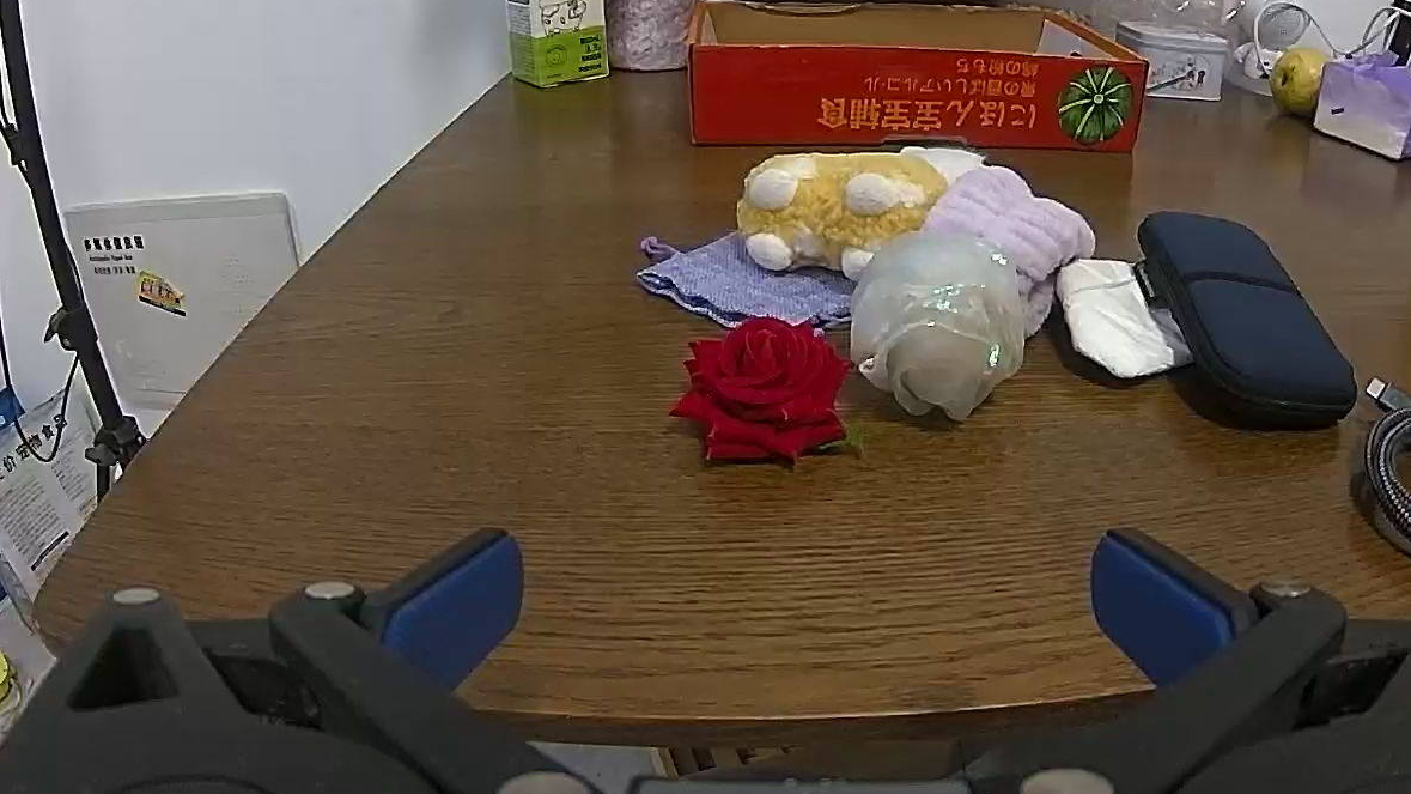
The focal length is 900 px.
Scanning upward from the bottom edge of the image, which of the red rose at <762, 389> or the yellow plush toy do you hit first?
the red rose
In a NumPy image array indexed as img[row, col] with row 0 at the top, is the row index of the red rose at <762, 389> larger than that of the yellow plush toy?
yes
